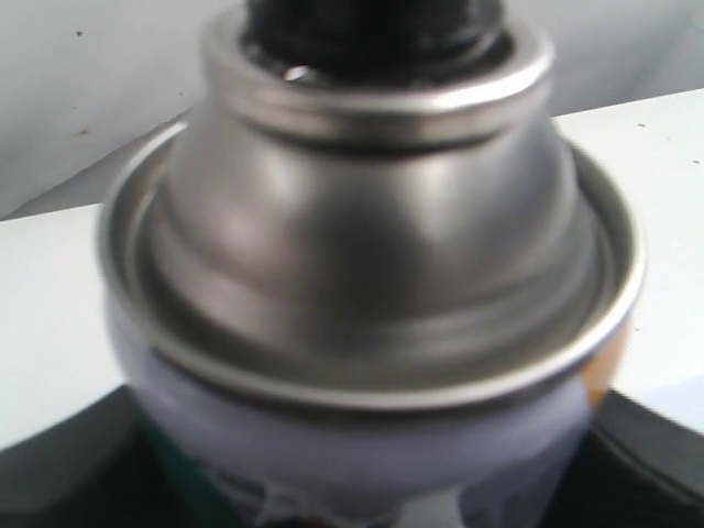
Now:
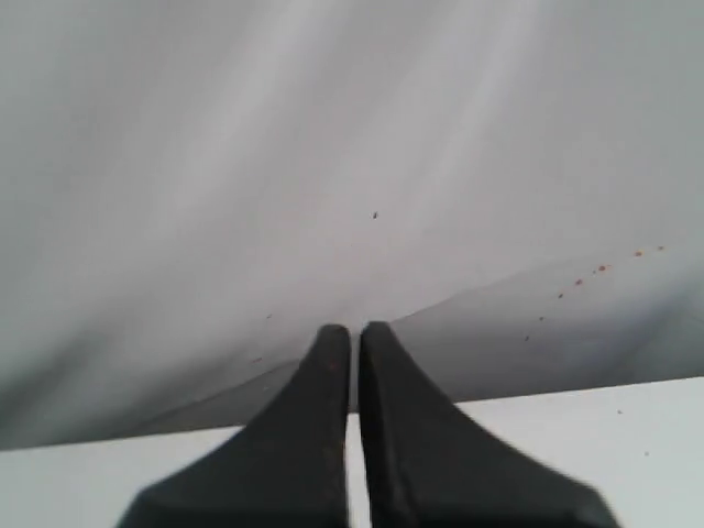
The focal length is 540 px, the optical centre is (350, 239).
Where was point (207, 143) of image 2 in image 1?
out of view
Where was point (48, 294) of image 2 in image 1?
out of view
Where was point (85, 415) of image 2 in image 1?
out of view
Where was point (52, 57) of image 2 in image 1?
out of view
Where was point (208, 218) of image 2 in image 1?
out of view
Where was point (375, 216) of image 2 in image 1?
out of view
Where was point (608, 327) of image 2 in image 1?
[617, 50]
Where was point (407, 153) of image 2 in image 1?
out of view
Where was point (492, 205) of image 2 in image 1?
out of view
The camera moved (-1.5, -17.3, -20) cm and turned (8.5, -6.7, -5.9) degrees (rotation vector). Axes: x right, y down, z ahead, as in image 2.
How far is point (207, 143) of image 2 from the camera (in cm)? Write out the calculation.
Same point in image 1: out of view, so can't triangulate
Depth ≈ 44.7 cm
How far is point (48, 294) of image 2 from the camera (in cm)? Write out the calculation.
Same point in image 1: out of view, so can't triangulate
Depth ≈ 50.9 cm
